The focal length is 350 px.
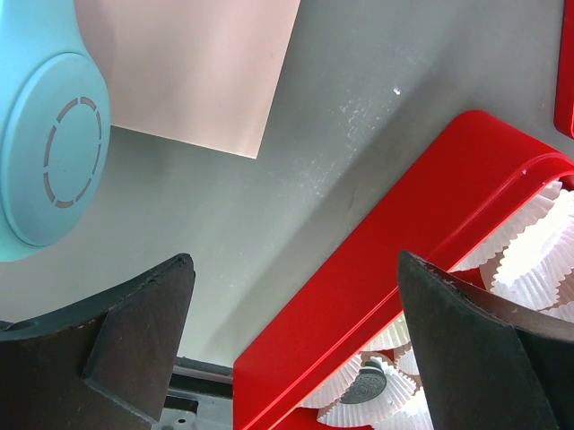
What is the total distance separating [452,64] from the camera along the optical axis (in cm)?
16.2

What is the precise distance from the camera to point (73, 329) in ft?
0.232

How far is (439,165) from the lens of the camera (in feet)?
0.544

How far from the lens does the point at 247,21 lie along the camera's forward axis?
0.429ft

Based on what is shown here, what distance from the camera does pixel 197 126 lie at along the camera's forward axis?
14.8 cm

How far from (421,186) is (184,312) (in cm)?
12.2

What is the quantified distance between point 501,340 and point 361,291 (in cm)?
10.3

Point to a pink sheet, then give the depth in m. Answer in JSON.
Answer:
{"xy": [198, 63], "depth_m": 0.135}

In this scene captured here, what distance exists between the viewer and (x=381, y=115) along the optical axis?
0.172 metres

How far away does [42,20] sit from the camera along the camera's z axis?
3.39 inches

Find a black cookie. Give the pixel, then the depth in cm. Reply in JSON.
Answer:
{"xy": [363, 386], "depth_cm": 27.4}

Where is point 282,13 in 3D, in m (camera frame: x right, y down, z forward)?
(-0.004, -0.076, 0.131)

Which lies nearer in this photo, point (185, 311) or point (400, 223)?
point (185, 311)

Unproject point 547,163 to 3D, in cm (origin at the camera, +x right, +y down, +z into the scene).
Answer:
(9.2, -1.9, 12.4)

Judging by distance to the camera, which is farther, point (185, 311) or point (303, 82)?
point (303, 82)

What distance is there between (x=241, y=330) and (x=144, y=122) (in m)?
0.159

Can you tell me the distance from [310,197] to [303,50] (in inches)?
2.94

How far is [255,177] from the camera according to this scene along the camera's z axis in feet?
0.600

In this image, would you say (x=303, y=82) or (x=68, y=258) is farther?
(x=68, y=258)
